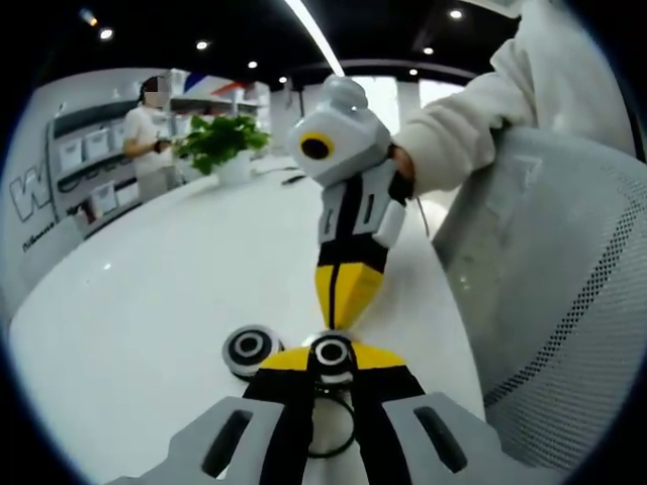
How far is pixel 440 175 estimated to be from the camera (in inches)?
8.18

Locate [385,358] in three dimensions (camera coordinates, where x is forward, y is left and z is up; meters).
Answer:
(0.086, -0.026, -0.050)

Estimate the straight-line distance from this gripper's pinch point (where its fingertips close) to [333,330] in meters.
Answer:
0.024

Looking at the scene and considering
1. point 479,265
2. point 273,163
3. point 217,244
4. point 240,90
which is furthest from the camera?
point 240,90

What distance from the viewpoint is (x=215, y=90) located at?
2.639 metres

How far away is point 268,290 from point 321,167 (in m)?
0.128

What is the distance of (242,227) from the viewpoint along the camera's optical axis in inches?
14.02

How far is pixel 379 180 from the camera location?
0.499 ft

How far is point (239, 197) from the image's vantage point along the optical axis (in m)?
0.561

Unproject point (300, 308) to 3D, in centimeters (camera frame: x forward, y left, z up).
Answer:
(18.3, 2.5, -5.3)

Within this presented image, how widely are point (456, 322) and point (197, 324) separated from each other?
0.230 metres

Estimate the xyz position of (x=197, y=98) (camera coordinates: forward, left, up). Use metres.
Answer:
(1.902, 1.711, 1.958)

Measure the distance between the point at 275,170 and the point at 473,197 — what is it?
89.8 centimetres

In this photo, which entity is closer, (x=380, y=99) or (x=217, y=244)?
(x=217, y=244)

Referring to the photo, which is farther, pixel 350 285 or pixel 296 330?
pixel 296 330

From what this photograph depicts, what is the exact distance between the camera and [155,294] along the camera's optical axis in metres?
0.198

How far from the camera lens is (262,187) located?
2.096 feet

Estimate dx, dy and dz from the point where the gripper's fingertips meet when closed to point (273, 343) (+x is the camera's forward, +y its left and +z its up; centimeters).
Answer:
(1.5, 4.0, -0.5)

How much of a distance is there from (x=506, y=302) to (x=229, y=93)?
391.4cm

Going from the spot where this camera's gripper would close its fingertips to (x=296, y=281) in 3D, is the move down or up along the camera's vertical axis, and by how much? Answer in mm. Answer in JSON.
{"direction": "up", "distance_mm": 24}

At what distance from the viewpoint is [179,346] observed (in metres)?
0.139

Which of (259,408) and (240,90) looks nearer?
(259,408)

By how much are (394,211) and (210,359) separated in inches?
6.95

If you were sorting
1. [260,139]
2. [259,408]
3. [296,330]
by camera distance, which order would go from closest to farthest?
[259,408], [296,330], [260,139]

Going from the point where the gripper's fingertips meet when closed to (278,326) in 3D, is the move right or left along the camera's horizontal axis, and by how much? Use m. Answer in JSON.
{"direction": "left", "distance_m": 0.045}

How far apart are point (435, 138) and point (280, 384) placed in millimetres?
251

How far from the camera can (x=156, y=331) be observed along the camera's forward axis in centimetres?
14.9
